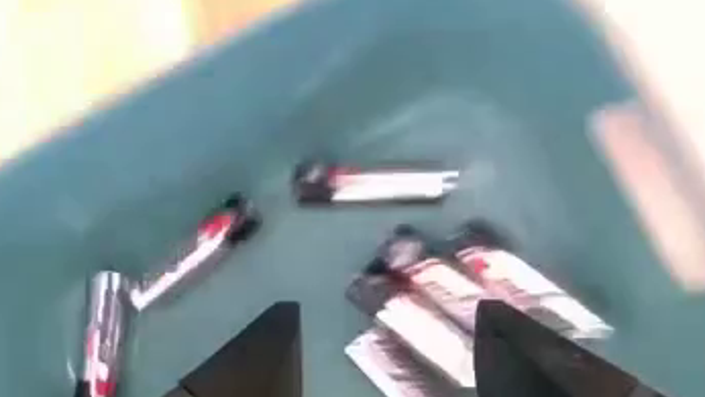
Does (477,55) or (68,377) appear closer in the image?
(477,55)

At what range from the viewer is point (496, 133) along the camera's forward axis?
21.1 centimetres

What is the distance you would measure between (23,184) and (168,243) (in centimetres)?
6.8

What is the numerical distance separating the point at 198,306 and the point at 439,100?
0.339ft

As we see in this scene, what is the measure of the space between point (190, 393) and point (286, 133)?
13.0cm

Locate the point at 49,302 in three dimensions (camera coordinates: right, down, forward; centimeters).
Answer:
(-10.0, 3.4, 21.3)

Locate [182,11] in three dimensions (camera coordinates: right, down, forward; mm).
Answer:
(-61, -67, 237)

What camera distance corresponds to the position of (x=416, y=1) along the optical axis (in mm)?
159

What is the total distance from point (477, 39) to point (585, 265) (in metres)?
0.077

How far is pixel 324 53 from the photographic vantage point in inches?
6.52

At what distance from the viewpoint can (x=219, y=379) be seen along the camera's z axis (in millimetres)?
76

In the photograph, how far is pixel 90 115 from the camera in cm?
14.9

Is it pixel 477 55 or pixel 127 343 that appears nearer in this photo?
pixel 477 55

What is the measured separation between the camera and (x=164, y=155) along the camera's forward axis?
0.574 feet

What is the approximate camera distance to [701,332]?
0.654 feet

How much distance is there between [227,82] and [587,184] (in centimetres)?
11.6

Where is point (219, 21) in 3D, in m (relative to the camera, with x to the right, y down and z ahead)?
(-0.047, -0.062, 0.235)

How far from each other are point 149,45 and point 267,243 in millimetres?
86

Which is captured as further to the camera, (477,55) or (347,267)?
(347,267)

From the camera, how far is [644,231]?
8.10 inches

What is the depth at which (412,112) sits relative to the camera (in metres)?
0.212
